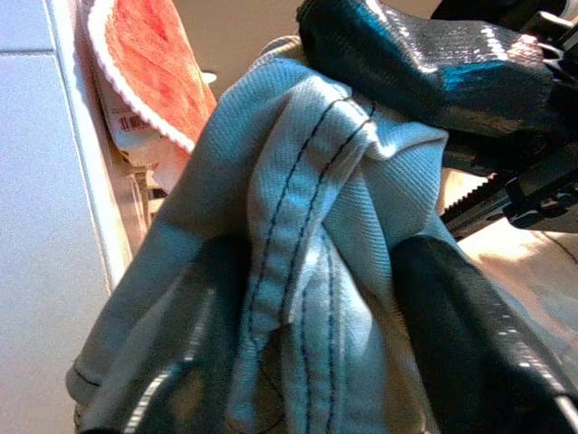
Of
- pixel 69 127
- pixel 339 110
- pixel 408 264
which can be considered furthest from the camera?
pixel 69 127

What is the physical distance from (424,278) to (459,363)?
0.022 meters

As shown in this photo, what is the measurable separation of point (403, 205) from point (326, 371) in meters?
0.041

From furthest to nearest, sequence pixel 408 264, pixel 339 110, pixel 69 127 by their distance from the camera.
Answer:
1. pixel 69 127
2. pixel 408 264
3. pixel 339 110

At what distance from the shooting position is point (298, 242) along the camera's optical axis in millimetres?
75

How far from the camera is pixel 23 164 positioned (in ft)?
0.823

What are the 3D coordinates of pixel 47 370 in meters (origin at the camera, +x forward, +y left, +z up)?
(0.268, 0.179, -0.111)

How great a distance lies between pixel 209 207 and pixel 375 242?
1.61 inches

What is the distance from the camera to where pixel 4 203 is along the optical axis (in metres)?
0.247

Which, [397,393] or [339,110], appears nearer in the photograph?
[339,110]

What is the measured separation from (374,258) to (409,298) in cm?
1.2

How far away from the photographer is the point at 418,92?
0.077 metres

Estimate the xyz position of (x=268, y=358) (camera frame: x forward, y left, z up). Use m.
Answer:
(0.083, 0.005, -0.032)

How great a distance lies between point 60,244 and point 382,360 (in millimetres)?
258

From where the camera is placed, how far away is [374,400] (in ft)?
0.285

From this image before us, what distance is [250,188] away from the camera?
0.254 feet

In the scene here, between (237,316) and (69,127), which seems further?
(69,127)

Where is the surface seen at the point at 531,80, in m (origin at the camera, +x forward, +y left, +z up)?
(0.084, -0.055, 0.032)

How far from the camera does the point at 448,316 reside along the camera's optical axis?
0.070 meters

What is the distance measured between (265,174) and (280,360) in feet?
0.136

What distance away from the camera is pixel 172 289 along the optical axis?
0.075 meters

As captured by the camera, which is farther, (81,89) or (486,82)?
(81,89)

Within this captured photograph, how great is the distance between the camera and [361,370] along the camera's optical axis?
8.4 cm
